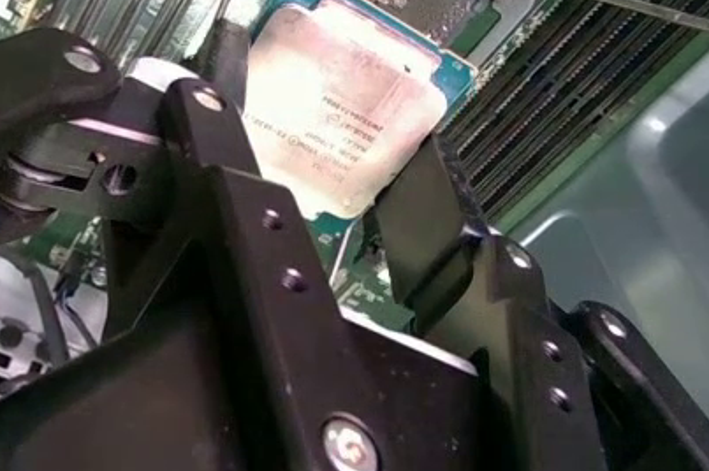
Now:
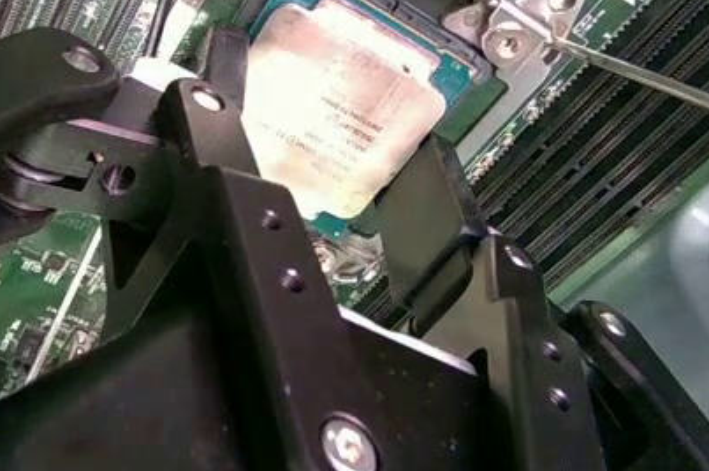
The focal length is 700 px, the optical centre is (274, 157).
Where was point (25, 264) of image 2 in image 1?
hidden
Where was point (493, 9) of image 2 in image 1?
out of view
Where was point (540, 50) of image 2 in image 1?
out of view
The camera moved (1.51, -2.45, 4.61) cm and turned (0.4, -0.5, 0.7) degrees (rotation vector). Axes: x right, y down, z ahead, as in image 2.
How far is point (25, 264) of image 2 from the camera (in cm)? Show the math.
Match in image 1: hidden, so can't triangulate
Estimated depth ≈ 19.0 cm
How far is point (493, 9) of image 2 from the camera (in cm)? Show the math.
Match in image 1: out of view, so can't triangulate
Estimated depth ≈ 13.8 cm
